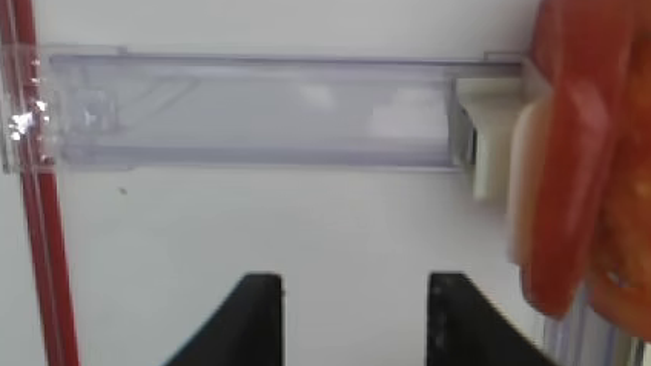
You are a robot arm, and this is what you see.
> Sliding the camera sideways to get the red strip out of the shot quickest, which way should it move, left or right?
1) left 2) right
2
> Suppose the right side of the image were blacked out. Would the red strip be hidden?
1) no 2) yes
1
